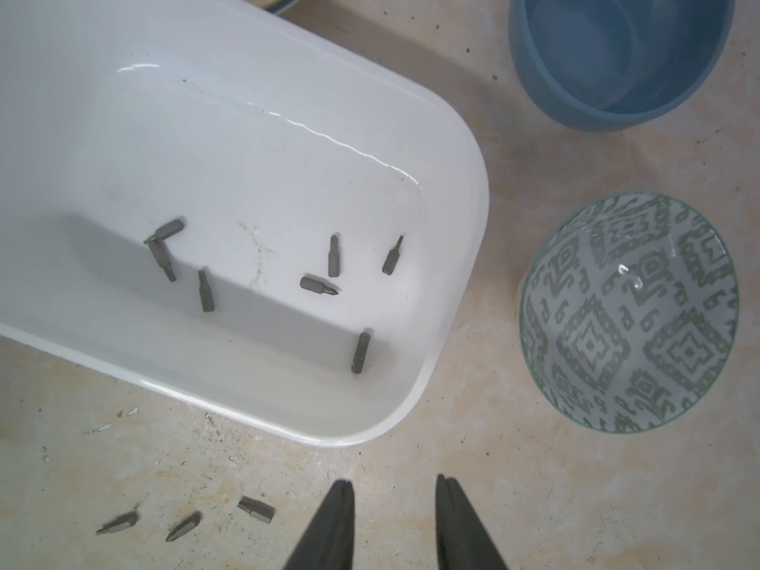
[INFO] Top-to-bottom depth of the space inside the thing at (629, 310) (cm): 4.6
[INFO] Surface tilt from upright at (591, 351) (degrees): 67
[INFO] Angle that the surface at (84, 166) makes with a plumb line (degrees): 85
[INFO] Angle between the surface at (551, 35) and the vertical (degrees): 87
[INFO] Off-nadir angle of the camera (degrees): 3
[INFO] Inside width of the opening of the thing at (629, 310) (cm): 10.8
